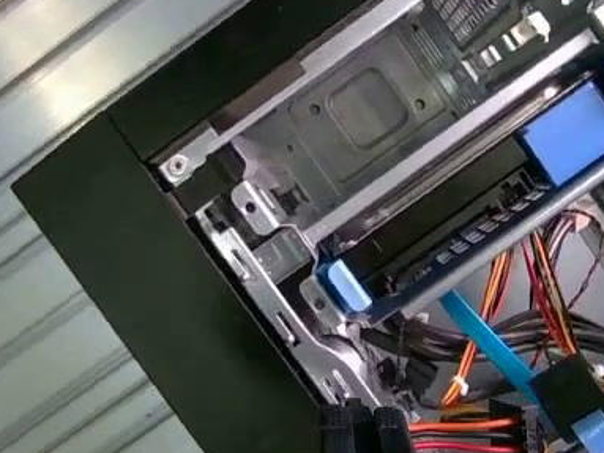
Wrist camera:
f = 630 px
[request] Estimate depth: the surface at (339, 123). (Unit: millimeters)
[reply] 341
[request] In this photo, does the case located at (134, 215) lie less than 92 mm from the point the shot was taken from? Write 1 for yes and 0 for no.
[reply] 0
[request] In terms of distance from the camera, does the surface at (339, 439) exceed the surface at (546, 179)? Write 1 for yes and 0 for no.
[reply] 0
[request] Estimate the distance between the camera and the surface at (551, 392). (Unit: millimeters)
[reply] 150
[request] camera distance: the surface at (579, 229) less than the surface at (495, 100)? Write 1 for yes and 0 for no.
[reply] 0
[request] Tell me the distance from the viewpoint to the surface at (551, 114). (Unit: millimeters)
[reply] 183
